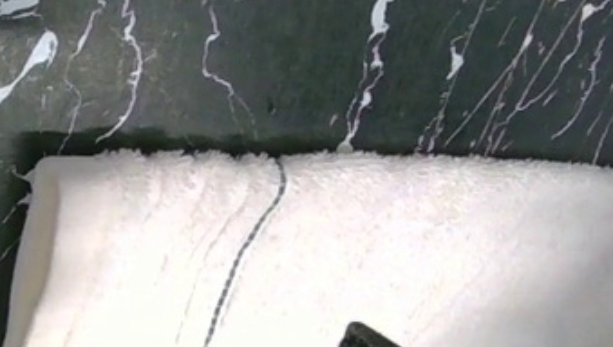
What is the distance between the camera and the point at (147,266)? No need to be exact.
21 centimetres.
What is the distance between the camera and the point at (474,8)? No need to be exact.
26 centimetres.
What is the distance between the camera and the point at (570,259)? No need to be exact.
36 centimetres.
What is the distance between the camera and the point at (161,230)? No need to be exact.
21 centimetres.
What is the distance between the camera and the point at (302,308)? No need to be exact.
27 centimetres.
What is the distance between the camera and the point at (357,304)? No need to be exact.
29 centimetres.
